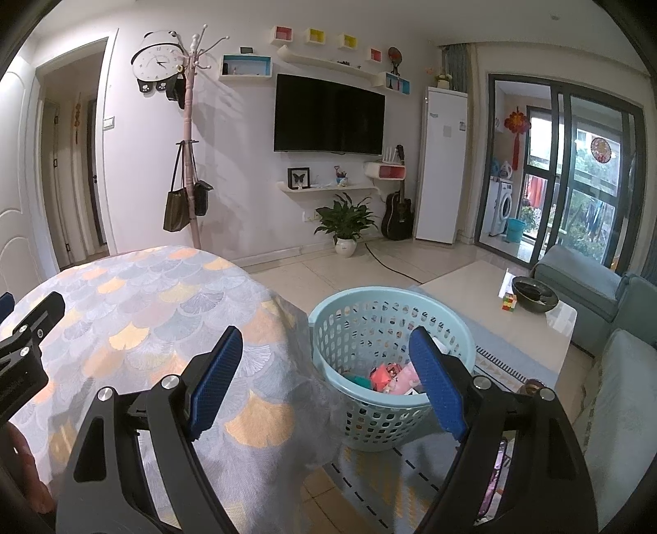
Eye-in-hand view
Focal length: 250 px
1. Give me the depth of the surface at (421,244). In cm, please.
approximately 256.0 cm
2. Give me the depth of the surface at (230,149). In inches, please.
approximately 61.0 in
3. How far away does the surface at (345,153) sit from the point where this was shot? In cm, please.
approximately 199.0 cm
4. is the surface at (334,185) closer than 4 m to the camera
yes
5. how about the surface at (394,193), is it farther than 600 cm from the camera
no
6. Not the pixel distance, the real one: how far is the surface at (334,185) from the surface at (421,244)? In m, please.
approximately 1.148 m
